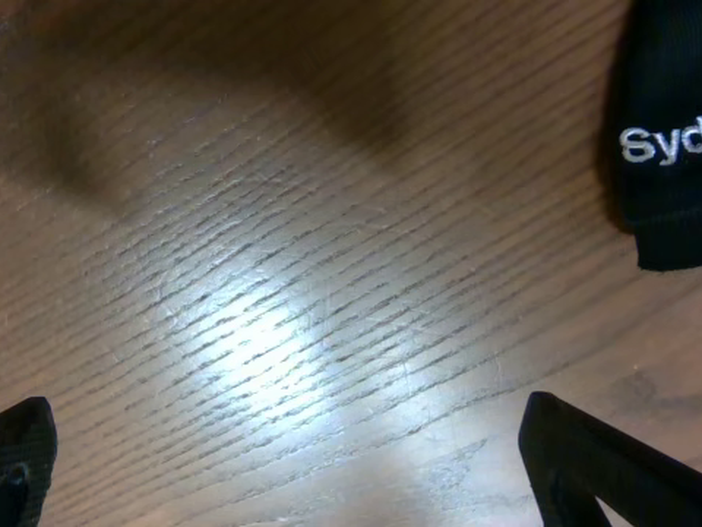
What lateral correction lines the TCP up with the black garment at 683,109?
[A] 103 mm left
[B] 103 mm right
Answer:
B
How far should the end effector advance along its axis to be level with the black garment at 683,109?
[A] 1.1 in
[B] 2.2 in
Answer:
B
